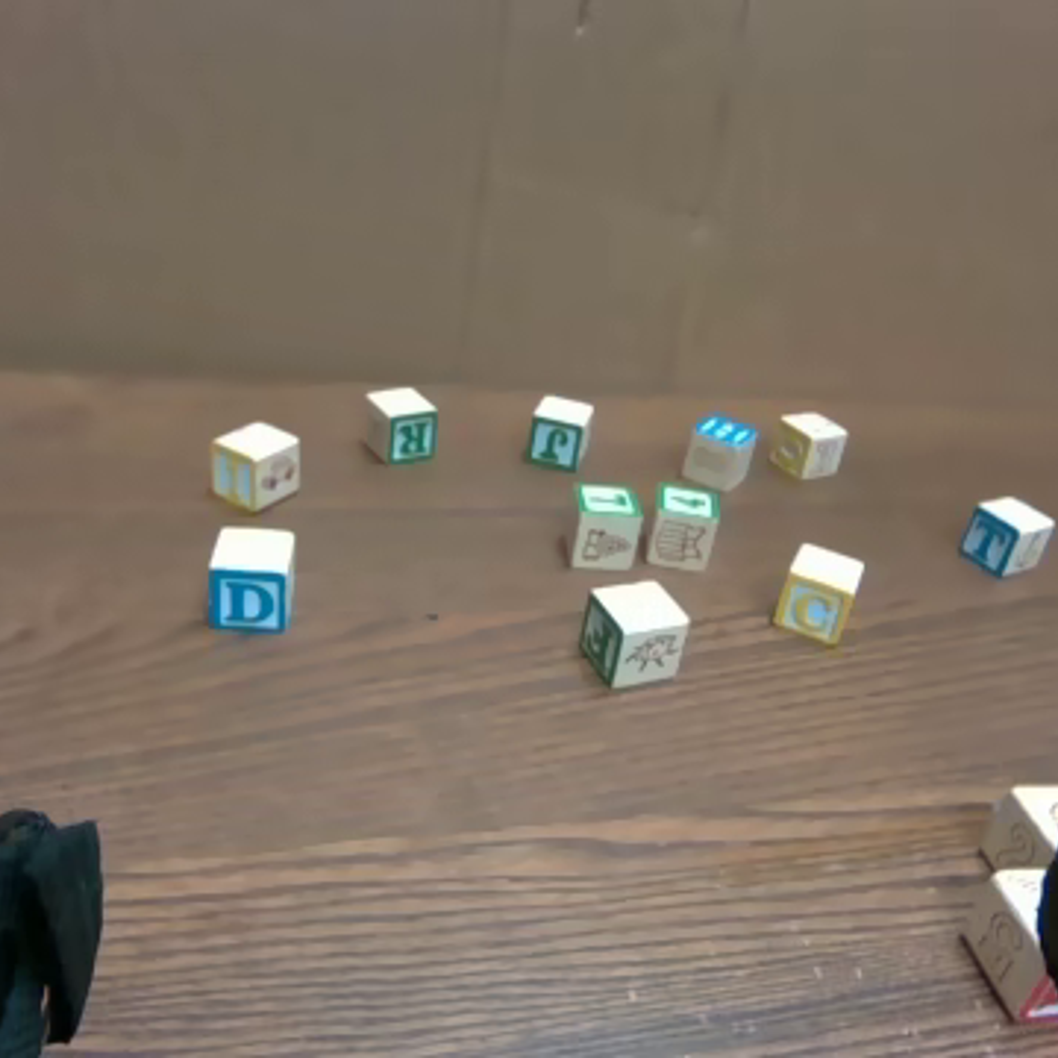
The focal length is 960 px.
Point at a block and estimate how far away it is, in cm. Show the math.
Location: (633, 642)
Edge pixels: (583, 634), (686, 634)
Size in the image = 686 - 583 = 103 px
Real size: about 4.2 cm
Distance from the camera = focal length * real size / size in the image = 960 * 4.2 / 103 = 39.1 cm
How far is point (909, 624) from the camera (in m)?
0.456
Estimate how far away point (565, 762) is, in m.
0.345
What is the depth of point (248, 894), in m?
0.279
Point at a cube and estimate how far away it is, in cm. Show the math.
Location: (254, 454)
Edge pixels: (213, 467), (298, 467)
Size in the image = 298 - 213 = 85 px
Real size: about 4.0 cm
Distance from the camera = focal length * real size / size in the image = 960 * 4.0 / 85 = 45.2 cm
